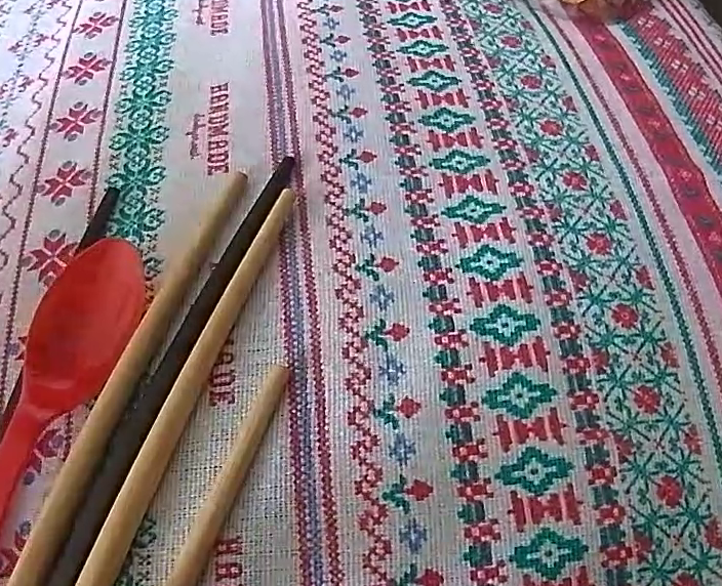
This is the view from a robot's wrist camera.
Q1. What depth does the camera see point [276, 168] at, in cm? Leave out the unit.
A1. 17.4

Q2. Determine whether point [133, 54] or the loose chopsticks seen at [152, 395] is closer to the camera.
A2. loose chopsticks seen at [152, 395]

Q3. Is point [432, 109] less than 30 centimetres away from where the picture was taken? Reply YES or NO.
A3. YES

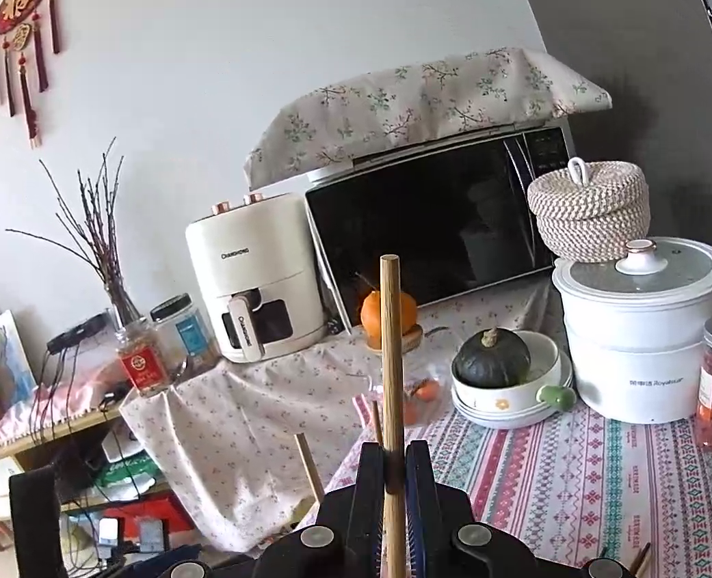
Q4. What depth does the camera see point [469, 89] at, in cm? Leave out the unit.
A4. 59.9

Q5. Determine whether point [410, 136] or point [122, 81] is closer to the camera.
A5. point [410, 136]

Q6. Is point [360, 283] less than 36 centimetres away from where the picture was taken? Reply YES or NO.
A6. NO

